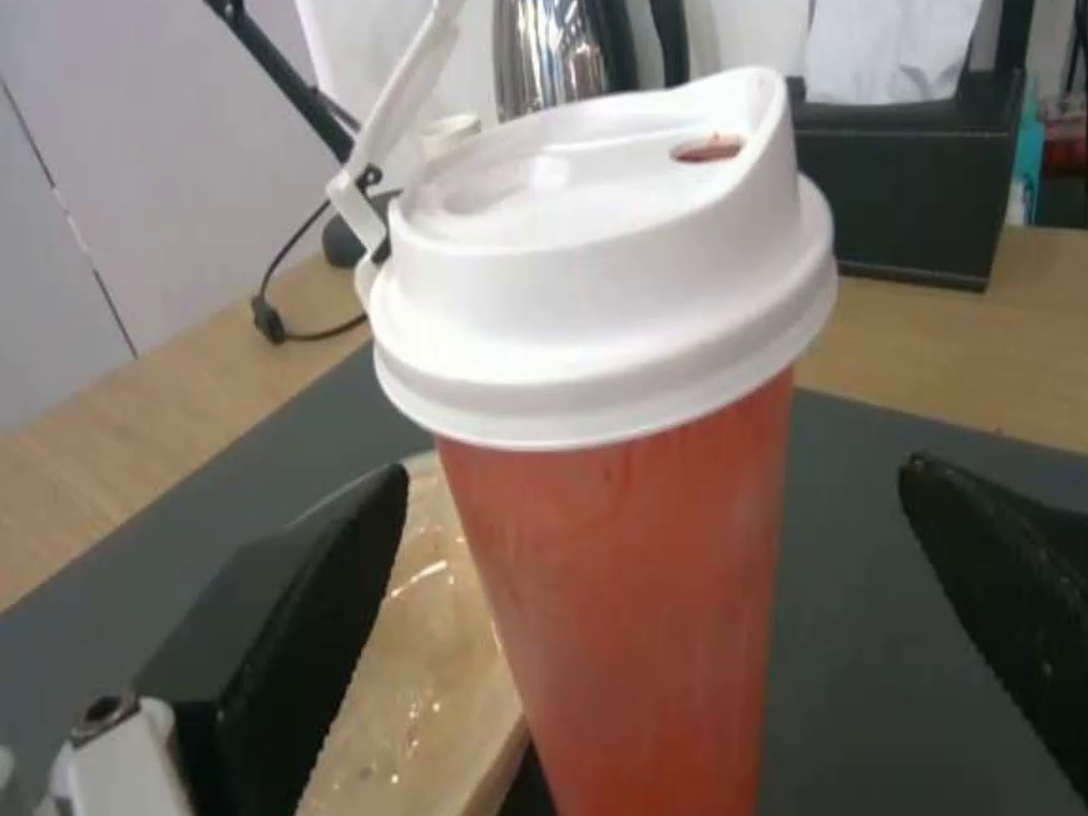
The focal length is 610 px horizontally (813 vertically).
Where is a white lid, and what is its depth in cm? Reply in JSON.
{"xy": [583, 290], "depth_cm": 8.8}
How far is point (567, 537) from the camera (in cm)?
10.3
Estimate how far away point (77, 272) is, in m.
0.922
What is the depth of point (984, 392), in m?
0.375
